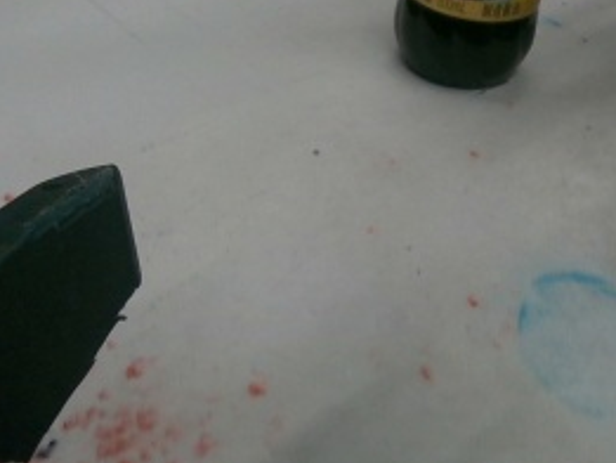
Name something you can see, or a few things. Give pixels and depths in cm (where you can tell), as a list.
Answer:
- bottle (470, 3): 19.7 cm
- faint blue ring (598, 343)

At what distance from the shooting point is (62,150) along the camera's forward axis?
0.655ft

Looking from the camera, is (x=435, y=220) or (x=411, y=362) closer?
(x=411, y=362)

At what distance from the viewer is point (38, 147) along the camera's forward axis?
20.1 cm

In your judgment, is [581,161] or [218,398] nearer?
[218,398]

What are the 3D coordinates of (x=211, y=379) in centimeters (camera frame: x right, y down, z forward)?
(-2.5, 3.9, 13.9)

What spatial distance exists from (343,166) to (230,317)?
7.5 cm

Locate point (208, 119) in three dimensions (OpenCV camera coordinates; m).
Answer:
(-0.040, -0.046, 0.213)

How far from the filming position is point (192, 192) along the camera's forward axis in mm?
185

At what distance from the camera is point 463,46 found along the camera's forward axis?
20.9 centimetres

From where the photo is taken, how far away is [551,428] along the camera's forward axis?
0.128 m

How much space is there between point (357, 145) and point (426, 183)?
0.033 meters

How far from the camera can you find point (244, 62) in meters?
0.243

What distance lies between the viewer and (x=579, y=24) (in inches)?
10.87

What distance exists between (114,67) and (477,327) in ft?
0.638

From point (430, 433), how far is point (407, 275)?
5.0 cm

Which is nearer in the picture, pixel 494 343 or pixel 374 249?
pixel 494 343

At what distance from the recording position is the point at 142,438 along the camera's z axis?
0.129m
